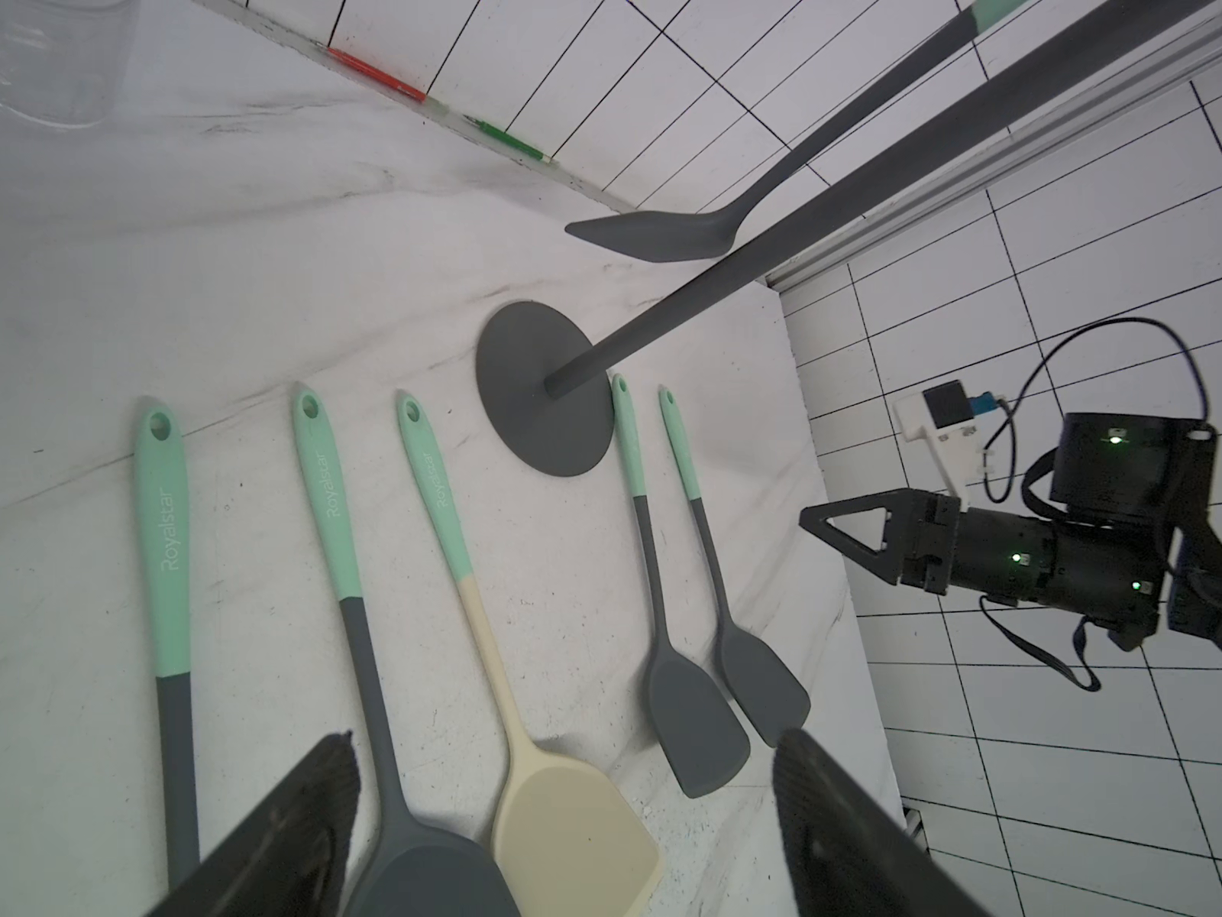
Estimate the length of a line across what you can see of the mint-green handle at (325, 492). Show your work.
Real span ≈ 11.1 cm
Edge pixels: (304, 386), (347, 597)
Span in the image = √((347 − 304)² + (597 − 386)²) = 215 px
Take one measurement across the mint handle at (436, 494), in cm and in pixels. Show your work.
Real span ≈ 11.6 cm
Edge pixels: (404, 393), (463, 578)
Span in the image = √((463 − 404)² + (578 − 393)²) = 194 px
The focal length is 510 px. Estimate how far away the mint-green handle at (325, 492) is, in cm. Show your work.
Distance from the camera = focal length × real span / span in the image = 510 × 11.1 / 215 = 26.3 cm
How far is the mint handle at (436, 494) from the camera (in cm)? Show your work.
Distance from the camera = focal length × real span / span in the image = 510 × 11.6 / 194 = 30.5 cm
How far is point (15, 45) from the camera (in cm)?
23.4
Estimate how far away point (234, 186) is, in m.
0.291
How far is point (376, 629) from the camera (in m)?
0.286
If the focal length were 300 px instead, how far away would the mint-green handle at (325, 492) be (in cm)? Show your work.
Distance from the camera = focal length × real span / span in the image = 300 × 11.1 / 215 = 15.5 cm
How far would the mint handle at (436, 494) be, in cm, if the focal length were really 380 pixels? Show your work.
Distance from the camera = focal length × real span / span in the image = 380 × 11.6 / 194 = 22.7 cm
